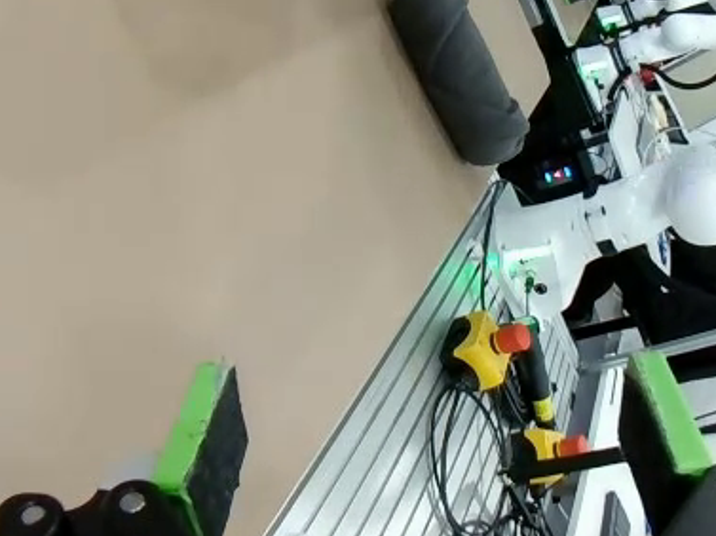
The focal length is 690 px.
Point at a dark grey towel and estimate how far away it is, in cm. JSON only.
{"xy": [443, 40], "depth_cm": 67.1}
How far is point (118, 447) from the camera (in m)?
0.288
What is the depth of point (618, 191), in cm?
104.9
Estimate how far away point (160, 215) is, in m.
0.360
